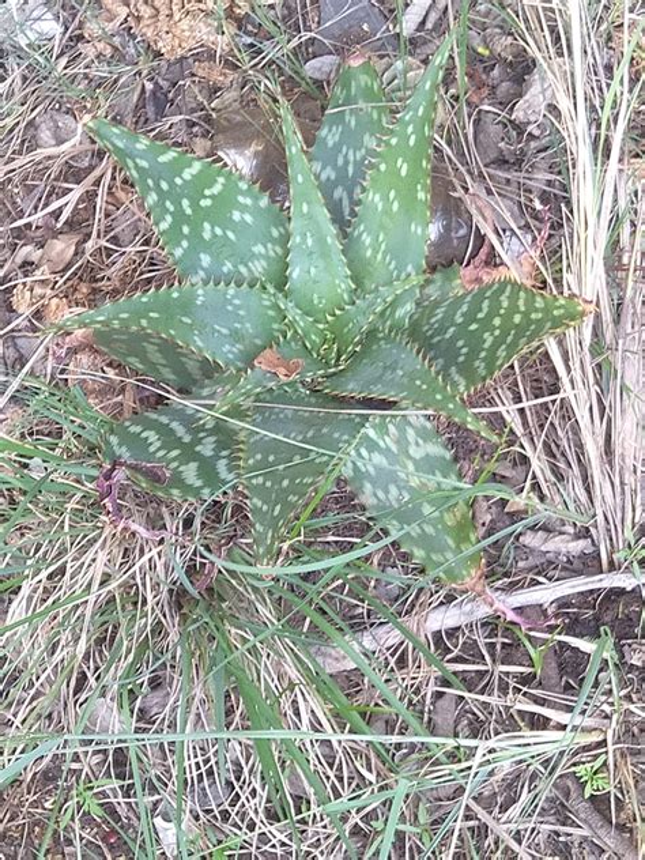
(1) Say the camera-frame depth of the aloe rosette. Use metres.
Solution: 0.960 m.
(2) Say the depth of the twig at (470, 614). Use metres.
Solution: 1.060 m.
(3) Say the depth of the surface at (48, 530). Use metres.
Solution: 1.079 m.
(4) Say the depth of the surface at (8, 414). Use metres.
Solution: 1.103 m.
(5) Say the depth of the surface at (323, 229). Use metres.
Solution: 0.930 m.
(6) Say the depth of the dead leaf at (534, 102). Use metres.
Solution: 1.082 m.
